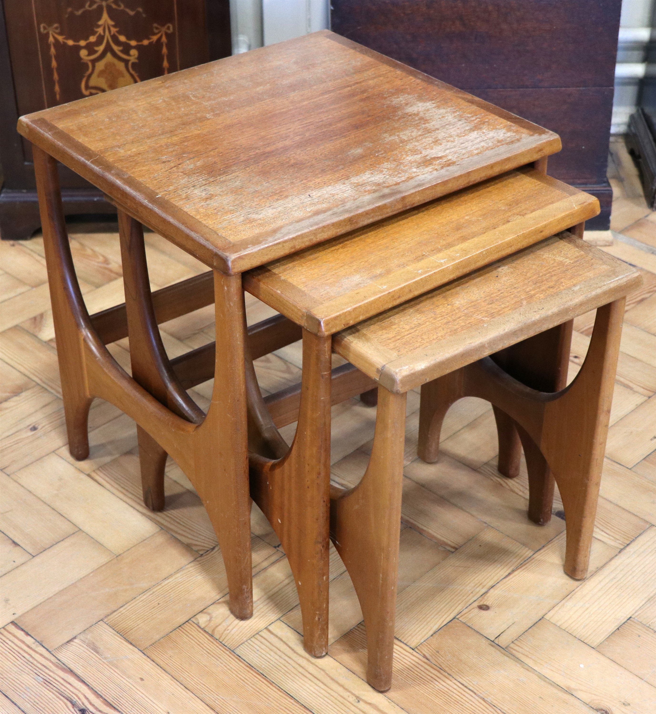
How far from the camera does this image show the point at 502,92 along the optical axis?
2.23 m

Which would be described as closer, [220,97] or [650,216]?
[220,97]

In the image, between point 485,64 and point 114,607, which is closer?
point 114,607

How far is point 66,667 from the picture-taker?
4.56ft

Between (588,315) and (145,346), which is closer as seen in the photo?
(145,346)

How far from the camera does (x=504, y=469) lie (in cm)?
172

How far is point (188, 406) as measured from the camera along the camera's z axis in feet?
4.74

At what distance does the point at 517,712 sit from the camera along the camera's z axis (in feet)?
4.35

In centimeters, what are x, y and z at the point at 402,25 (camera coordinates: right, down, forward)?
(16, -72, 213)

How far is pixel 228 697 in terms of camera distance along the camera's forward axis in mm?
1349

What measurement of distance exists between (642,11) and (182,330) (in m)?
1.54

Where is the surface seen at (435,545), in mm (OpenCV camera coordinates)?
(174, 305, 1592)

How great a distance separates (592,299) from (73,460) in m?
0.99

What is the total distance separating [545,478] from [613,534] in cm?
16

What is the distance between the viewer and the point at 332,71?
1.53 meters

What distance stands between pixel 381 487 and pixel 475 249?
12.2 inches

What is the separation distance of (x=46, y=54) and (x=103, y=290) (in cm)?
52

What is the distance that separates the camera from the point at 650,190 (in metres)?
2.48

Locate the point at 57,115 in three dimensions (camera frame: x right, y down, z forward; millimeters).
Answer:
(-384, -343, 1398)

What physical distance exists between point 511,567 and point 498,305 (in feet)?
1.78

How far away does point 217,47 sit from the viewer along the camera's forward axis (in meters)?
2.19
